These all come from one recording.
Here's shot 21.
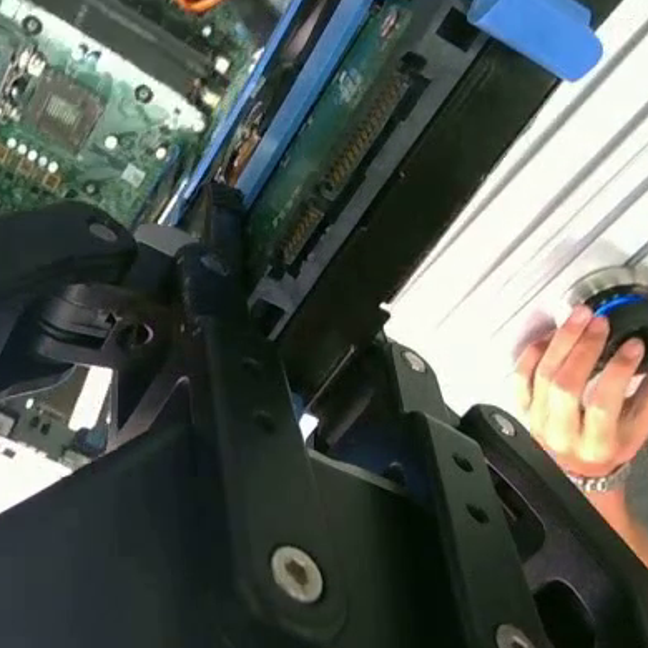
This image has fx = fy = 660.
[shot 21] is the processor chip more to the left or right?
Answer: left
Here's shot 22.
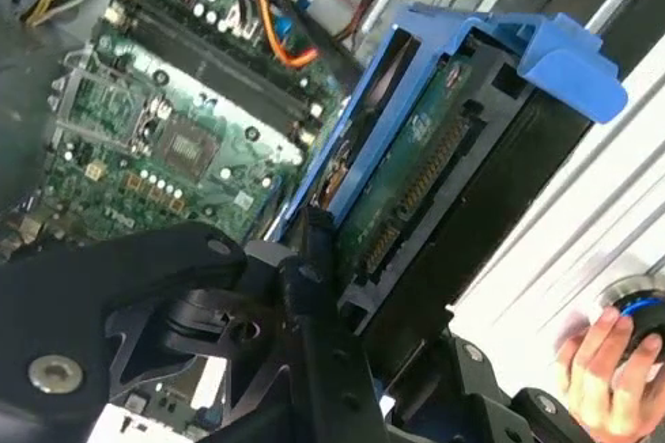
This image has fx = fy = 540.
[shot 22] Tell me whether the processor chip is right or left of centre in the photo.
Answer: left
